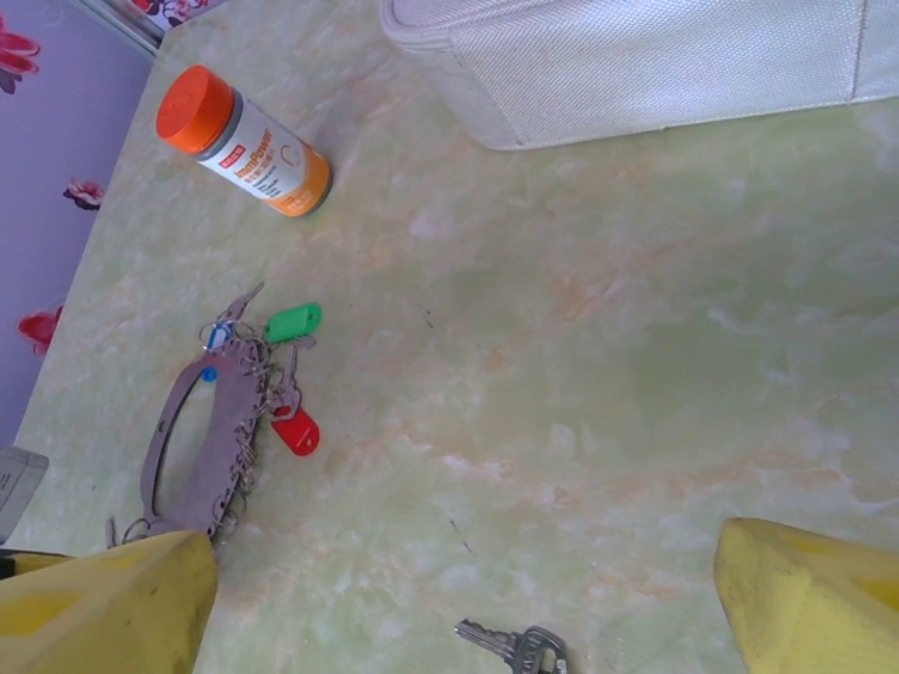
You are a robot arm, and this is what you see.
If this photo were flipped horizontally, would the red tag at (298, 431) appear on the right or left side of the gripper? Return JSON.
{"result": "right"}
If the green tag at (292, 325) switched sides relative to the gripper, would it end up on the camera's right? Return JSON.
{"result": "yes"}
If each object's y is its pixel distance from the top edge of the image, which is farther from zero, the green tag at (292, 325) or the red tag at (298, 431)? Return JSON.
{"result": "the red tag"}
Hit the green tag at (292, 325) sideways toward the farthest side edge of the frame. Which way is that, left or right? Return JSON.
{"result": "right"}
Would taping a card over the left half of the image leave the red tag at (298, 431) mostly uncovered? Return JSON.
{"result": "no"}
